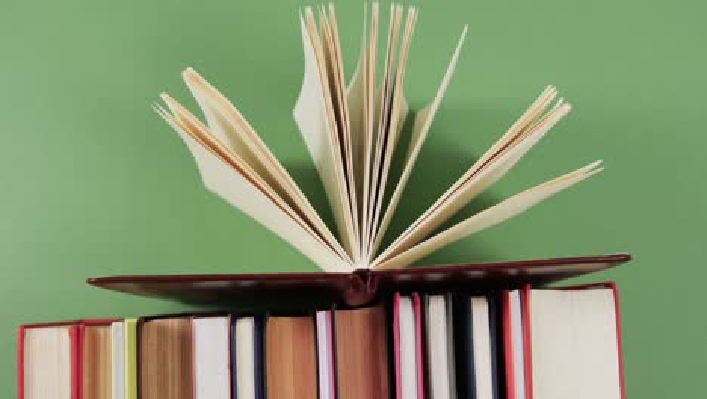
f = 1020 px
Okay, and how long is the dark brown book cover (m)? Just the number.
0.286
